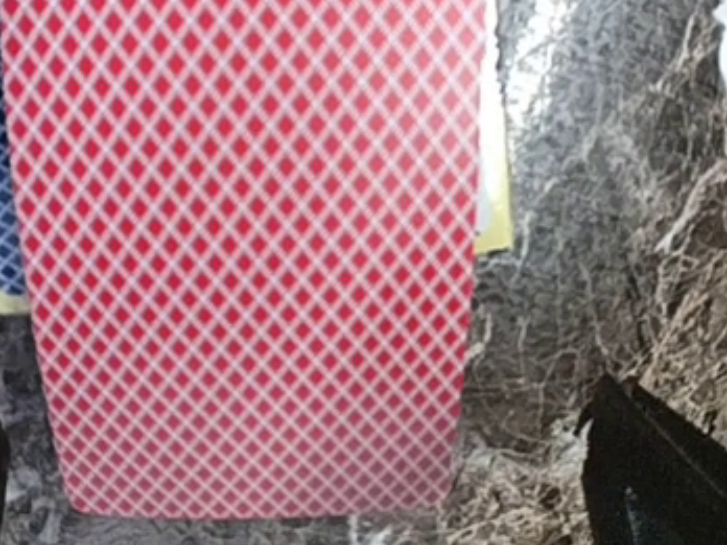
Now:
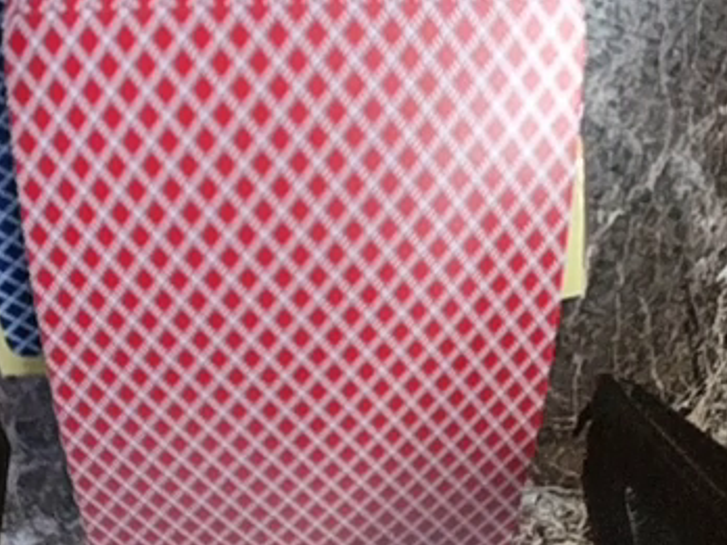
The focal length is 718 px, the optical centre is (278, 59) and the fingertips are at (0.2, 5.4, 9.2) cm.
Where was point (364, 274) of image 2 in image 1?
[312, 224]
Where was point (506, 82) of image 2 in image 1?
[415, 40]
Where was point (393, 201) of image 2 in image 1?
[335, 160]
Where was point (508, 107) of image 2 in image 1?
[418, 62]
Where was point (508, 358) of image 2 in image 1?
[443, 306]
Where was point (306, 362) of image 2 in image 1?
[264, 303]
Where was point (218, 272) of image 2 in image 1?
[188, 220]
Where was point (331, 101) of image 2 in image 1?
[266, 54]
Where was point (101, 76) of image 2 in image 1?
[77, 32]
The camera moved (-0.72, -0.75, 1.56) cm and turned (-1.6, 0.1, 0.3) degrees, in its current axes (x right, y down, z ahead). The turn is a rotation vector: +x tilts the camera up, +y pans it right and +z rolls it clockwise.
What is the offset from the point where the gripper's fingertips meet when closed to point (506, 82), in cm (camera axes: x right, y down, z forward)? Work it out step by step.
In image 1: (415, 40)
Lens distortion: small
Corrected for the turn = (415, 40) rotated by (1.6, -0.1, -0.3) degrees = (414, 19)
Shift in x = 414 − 506 = -92 px
Pixels from centre = 414 − 278 = 136 px
Depth = (focal length × move right − pixels from centre × move ahead) / shift = (718 × (-0.72) − 136 × 1.56) / (-92) = (-516.96 − 212.16) / (-92) = -729.12 / (-92) = 7.9 cm
Right of the camera = (x − centre x) × depth / focal length = (506 − 278) × 7.9 / 718 = 2.5 cm
Down from the camera = (y − centre y) × depth / focal length = (82 − 59) × 7.9 / 718 = 0.3 cm
From the fingertips = (right, down, depth) − fingertips = (2.5, 0.3, 7.9) − (0.2, 5.4, 9.2) = (2.3, -5.1, -1.3) cm
Between the fingers? no
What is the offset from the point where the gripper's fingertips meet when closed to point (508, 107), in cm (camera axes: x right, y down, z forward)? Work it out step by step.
In image 1: (418, 62)
Lens distortion: small
Corrected for the turn = (418, 62) rotated by (1.6, -0.1, -0.3) degrees = (417, 41)
Shift in x = 417 − 508 = -91 px
Pixels from centre = 417 − 278 = 139 px
Depth = (focal length × move right − pixels from centre × move ahead) / shift = (718 × (-0.72) − 139 × 1.56) / (-91) = (-516.96 − 216.84) / (-91) = -733.8 / (-91) = 8.1 cm
Right of the camera = (x − centre x) × depth / focal length = (508 − 278) × 8.1 / 718 = 2.6 cm
Down from the camera = (y − centre y) × depth / focal length = (107 − 59) × 8.1 / 718 = 0.5 cm
From the fingertips = (right, down, depth) − fingertips = (2.6, 0.5, 8.1) − (0.2, 5.4, 9.2) = (2.4, -4.9, -1.1) cm
Between the fingers? no
